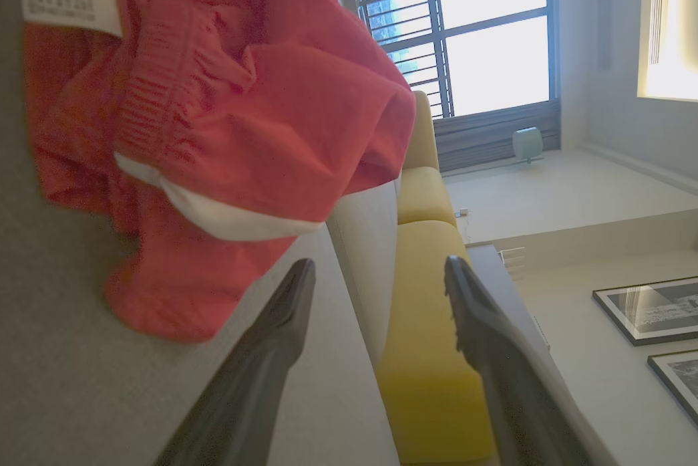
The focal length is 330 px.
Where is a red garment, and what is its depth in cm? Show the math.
Pixel: (244, 100)
Edges: (73, 207), (369, 34)
Size in the image = sqrt((369 - 73)**2 + (207 - 34)**2) = 343 px
Physical size ~ 15.7 cm
Distance = focal length * physical size / size in the image = 330 * 15.7 / 343 = 15.1 cm
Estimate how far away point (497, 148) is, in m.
3.200
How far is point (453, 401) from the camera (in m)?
0.793
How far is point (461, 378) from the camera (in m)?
0.795
